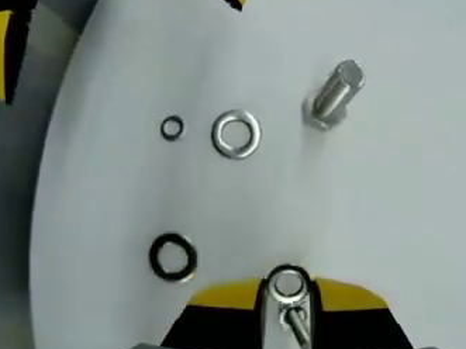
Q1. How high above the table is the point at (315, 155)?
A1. 0.000 meters.

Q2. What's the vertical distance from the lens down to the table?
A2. 0.209 meters.

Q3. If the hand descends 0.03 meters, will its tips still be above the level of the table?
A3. Yes.

